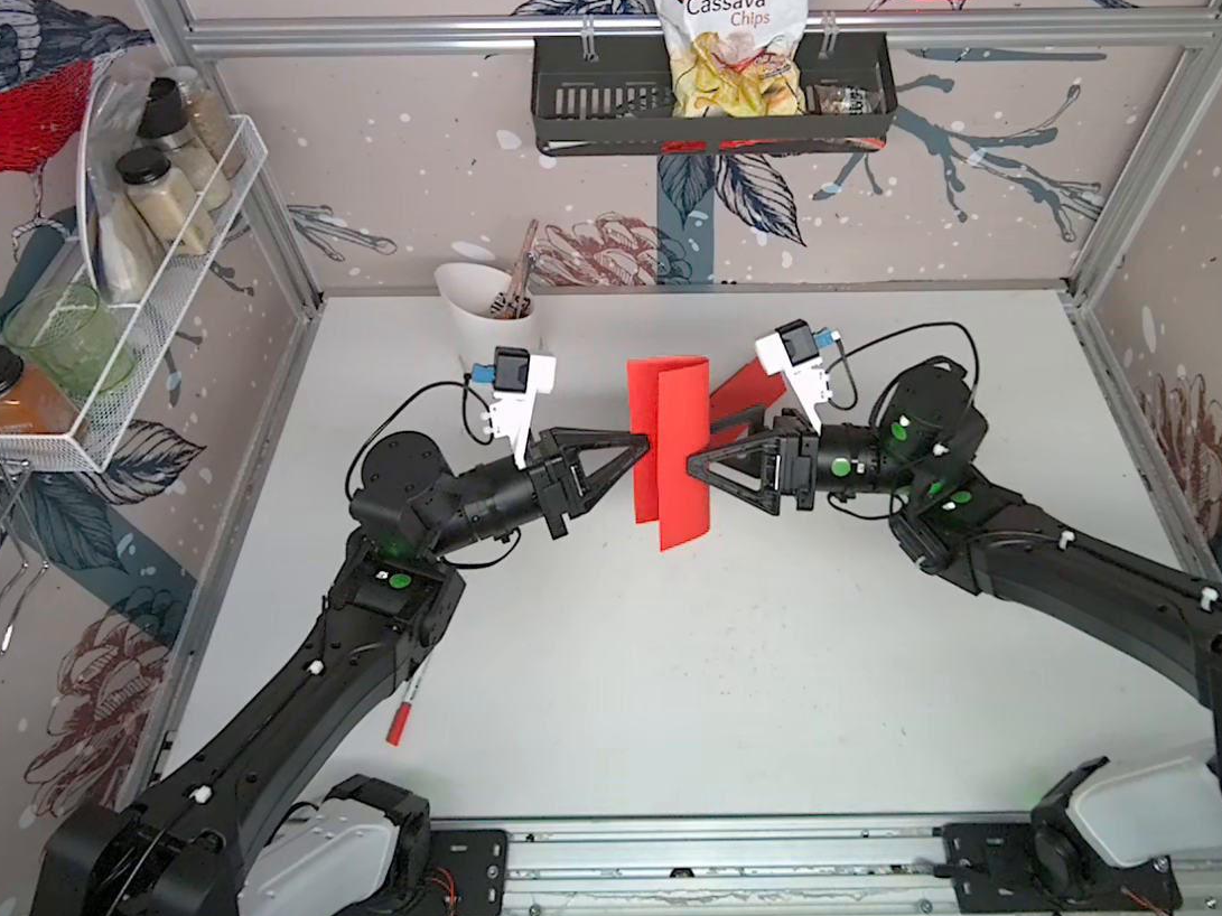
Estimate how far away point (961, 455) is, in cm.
60.6
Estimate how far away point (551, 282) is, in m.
1.275
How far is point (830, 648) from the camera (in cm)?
88.6
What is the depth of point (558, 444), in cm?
64.8
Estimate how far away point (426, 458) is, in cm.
57.9
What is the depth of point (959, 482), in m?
0.654
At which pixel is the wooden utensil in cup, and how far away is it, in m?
(507, 305), 1.111 m
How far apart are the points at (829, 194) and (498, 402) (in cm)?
71.9
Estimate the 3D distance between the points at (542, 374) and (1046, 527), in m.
0.391
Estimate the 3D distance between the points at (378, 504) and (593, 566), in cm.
43.2
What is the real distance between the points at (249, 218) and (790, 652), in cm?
90.7
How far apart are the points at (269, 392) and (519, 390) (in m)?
0.711
